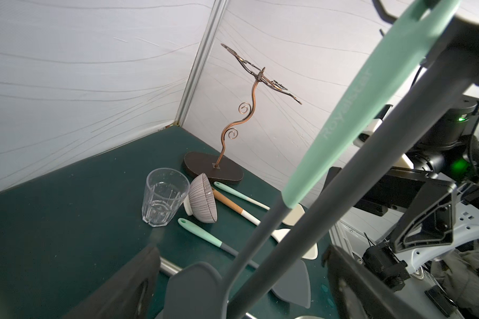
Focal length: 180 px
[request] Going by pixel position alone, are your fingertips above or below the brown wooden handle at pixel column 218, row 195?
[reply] below
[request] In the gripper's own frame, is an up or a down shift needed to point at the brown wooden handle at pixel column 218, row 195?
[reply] down
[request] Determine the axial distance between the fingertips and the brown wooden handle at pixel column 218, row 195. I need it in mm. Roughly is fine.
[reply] 337
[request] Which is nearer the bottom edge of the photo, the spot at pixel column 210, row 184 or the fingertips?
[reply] the fingertips
